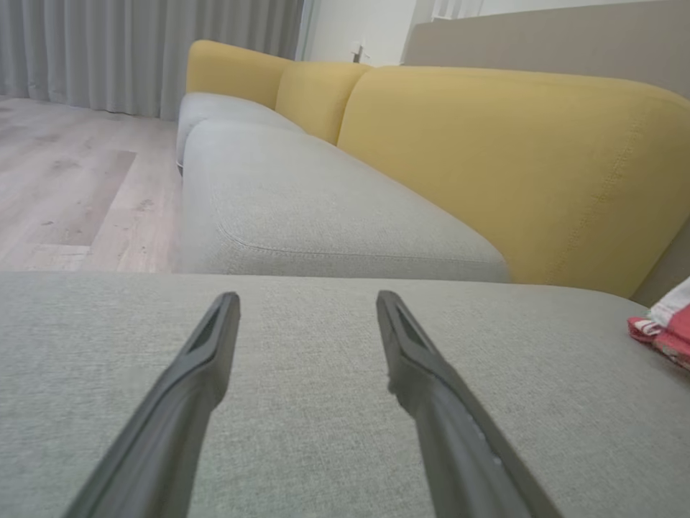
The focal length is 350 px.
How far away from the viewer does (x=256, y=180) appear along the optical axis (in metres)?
0.641

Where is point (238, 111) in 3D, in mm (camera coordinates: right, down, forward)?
(-486, -669, 1581)

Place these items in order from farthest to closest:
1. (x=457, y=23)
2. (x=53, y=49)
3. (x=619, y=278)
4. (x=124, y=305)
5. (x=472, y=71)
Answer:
(x=53, y=49), (x=457, y=23), (x=472, y=71), (x=619, y=278), (x=124, y=305)

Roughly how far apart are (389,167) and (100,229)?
36.87 inches

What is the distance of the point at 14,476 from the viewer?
0.112 metres

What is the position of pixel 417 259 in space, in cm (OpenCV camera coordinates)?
(11.1, 0.1, 56.8)

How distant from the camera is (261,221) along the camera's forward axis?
1.643 feet

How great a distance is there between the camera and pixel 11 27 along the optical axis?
91.18 inches

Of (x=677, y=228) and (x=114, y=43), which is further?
(x=114, y=43)

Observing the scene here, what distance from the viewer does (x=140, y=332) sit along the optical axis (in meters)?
0.202

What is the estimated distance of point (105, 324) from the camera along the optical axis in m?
0.201

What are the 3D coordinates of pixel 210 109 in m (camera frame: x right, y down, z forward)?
(-0.581, -0.648, 1.492)

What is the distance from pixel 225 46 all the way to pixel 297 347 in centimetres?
268.4

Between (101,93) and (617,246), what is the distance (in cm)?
348.6

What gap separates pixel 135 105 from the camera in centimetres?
286.4

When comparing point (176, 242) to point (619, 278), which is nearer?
point (619, 278)

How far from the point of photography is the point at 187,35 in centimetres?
282.0

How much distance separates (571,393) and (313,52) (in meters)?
3.093

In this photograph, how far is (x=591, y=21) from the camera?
3.049 feet

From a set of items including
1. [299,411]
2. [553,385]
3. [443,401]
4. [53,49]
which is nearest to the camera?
[443,401]

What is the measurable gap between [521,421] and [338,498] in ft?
0.421

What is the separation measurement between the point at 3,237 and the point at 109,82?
2.489 meters

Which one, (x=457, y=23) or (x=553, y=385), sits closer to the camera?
(x=553, y=385)
